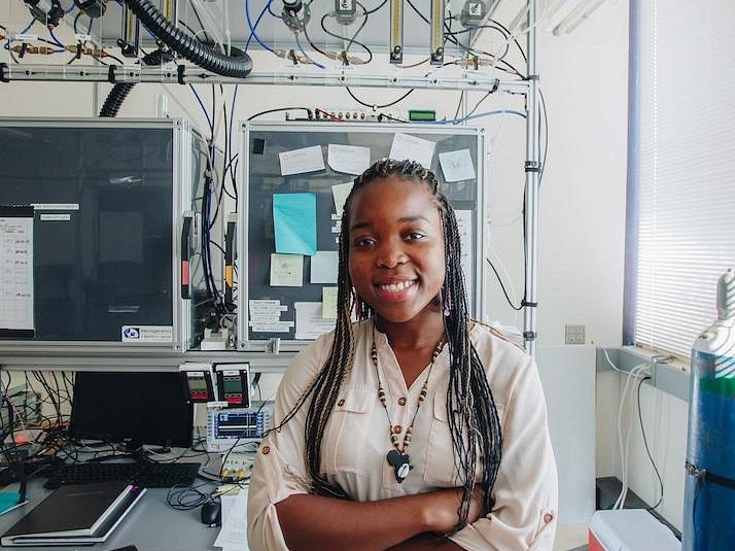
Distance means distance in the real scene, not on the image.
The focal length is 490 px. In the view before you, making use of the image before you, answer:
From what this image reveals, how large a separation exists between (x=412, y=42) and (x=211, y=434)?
2.09 metres

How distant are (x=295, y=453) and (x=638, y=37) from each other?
3.04 metres

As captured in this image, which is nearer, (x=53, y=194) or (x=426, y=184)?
(x=426, y=184)

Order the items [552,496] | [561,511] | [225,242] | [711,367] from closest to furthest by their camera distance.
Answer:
[552,496], [711,367], [225,242], [561,511]

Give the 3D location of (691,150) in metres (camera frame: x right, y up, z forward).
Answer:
(1.62, 0.62, 2.35)

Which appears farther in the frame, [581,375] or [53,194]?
[581,375]

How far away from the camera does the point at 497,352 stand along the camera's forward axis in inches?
36.8

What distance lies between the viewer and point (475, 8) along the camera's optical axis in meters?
1.51

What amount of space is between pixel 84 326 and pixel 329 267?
78cm

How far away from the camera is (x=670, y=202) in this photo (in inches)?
99.4

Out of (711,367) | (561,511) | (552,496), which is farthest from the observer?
(561,511)

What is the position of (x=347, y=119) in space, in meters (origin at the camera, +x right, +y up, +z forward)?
(-0.06, 0.52, 1.65)

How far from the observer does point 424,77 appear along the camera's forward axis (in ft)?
5.01

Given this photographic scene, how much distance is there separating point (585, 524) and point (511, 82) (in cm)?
236

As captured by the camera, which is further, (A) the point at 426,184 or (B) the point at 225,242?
(B) the point at 225,242

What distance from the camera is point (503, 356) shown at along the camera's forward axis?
0.93 meters

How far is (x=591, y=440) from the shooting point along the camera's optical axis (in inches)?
105

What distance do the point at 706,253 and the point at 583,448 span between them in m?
1.21

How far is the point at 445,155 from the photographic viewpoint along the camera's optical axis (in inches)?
62.3

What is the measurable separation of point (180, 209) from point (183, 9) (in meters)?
1.05

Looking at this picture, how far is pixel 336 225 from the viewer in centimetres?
159

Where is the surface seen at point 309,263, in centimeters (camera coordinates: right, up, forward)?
(-18, 4, 161)

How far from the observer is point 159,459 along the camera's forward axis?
206cm
